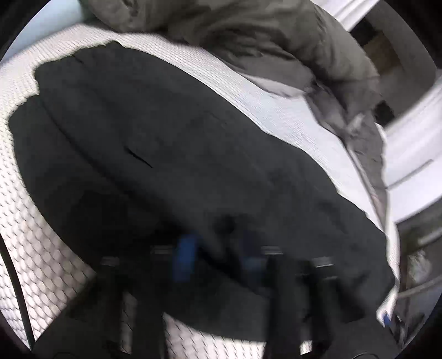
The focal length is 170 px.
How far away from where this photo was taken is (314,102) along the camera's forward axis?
40.4 cm
